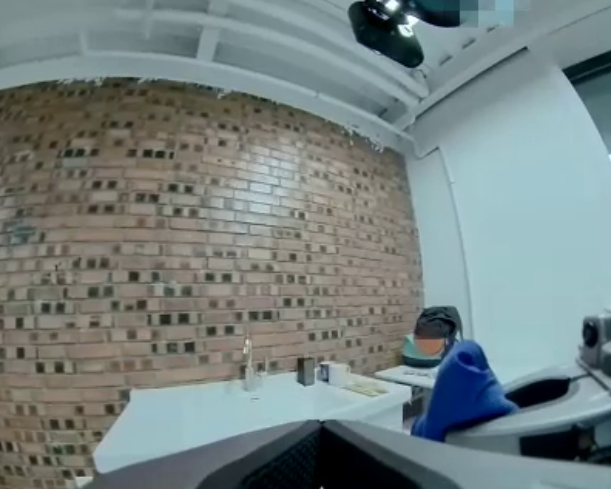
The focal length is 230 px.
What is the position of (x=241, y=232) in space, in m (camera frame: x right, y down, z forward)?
(-0.308, -0.065, 1.128)

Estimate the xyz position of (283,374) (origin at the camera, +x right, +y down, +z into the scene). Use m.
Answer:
(-0.112, 0.610, 0.986)

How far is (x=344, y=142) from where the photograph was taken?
166.2cm

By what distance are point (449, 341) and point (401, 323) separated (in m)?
0.381

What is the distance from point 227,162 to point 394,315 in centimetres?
133.8

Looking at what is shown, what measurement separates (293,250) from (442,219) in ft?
3.721

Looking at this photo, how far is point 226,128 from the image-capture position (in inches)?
50.07

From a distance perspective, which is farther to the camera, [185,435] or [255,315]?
[255,315]

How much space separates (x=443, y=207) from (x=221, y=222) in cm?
148.9

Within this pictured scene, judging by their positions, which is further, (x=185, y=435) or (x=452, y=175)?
(x=452, y=175)

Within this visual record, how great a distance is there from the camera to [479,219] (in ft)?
4.411

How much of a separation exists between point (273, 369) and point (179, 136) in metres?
1.272

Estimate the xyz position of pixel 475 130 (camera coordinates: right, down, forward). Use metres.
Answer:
(1.172, -0.874, 1.422)

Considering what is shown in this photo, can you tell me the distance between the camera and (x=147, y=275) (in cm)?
88.4

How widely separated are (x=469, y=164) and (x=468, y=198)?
0.827 ft

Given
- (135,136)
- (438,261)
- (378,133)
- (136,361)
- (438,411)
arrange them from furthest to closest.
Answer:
(378,133) → (438,261) → (135,136) → (136,361) → (438,411)

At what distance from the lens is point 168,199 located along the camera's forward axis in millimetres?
1023

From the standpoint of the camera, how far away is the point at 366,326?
128.1 centimetres

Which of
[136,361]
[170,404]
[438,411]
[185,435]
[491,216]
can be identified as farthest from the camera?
[491,216]

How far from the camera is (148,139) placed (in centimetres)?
106.5

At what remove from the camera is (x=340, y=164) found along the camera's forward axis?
1.570 meters

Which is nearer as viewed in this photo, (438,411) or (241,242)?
(438,411)

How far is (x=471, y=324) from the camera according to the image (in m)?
1.248
